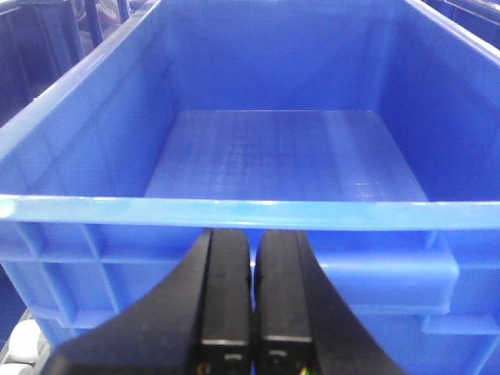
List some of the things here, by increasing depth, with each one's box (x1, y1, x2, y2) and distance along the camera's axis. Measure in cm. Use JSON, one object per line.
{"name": "white plastic part", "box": [9, 319, 46, 363], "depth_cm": 31.7}
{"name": "blue plastic bin", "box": [0, 0, 500, 375], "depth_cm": 51.7}

